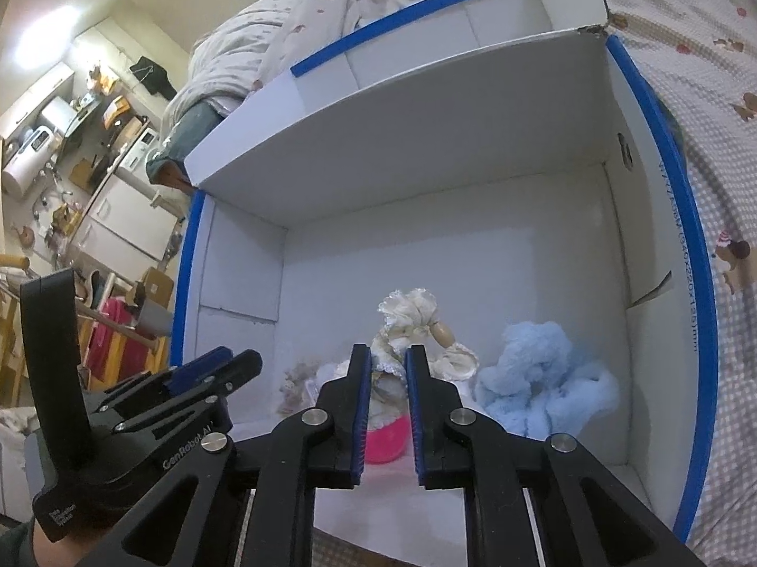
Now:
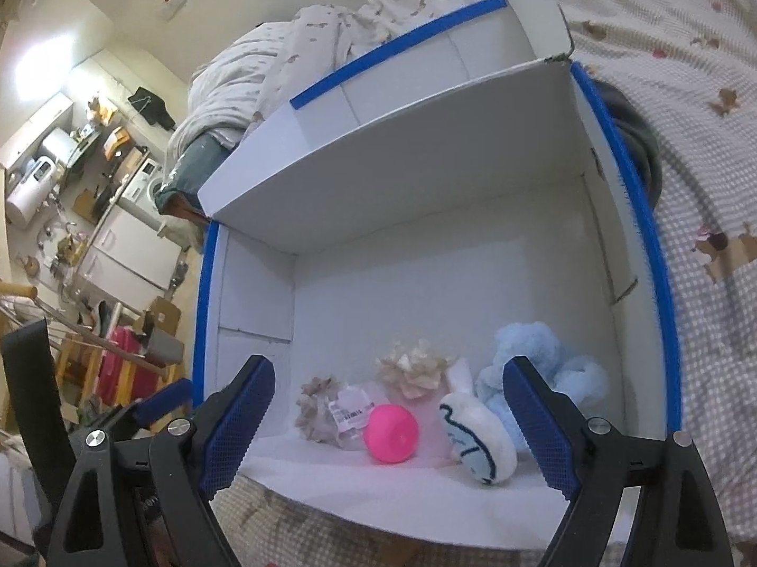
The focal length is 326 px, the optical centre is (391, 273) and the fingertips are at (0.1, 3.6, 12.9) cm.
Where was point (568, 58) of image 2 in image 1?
[604, 31]
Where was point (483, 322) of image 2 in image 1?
[483, 315]
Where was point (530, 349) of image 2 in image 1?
[541, 353]
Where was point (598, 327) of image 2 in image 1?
[611, 332]
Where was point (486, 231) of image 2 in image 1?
[494, 215]
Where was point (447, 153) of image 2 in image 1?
[458, 125]
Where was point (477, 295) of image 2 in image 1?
[481, 285]
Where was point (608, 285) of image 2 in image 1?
[625, 286]
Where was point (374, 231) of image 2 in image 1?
[371, 207]
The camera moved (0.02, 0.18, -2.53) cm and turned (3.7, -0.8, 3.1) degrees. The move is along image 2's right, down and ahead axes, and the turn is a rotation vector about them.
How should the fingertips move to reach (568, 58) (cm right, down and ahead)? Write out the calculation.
Match in image 1: (604, 31)
Lens distortion: too large to triangulate
Depth by eye ≈ 12.6 cm
Right of the camera ≈ 9.5 cm
Down from the camera ≈ -11.5 cm
From the fingertips = (right, down, depth) − fingertips = (9.5, -11.5, 12.6) − (0.1, 3.6, 12.9) = (9.4, -15.1, -0.3) cm
If I closed now, would that point be between the fingertips? no
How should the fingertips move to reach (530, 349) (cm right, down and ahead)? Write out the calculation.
Match in image 1: (541, 353)
Lens distortion: too large to triangulate
Depth by eye ≈ 16.5 cm
Right of the camera ≈ 7.7 cm
Down from the camera ≈ 4.2 cm
From the fingertips = (right, down, depth) − fingertips = (7.7, 4.2, 16.5) − (0.1, 3.6, 12.9) = (7.6, 0.6, 3.6) cm
If I closed now, would that point be between the fingertips? no
